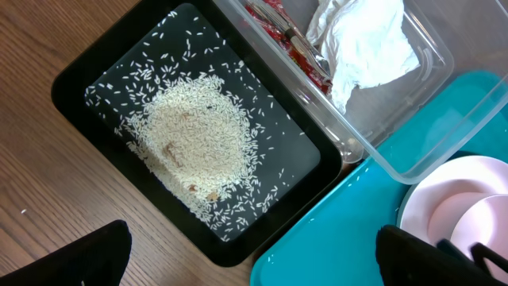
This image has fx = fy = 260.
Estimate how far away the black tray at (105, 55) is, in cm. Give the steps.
Real size ≈ 28.2 cm
Opposite edges: (111, 28), (286, 224)
Size in pixels = √((286 - 111)² + (224 - 28)²) = 263 px
Distance from the camera = focal length · real size / size in pixels = 260 · 28.2 / 263 = 27.9 cm
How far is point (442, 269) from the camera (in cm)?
6.4
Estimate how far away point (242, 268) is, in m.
0.333
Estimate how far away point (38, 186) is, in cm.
30.1
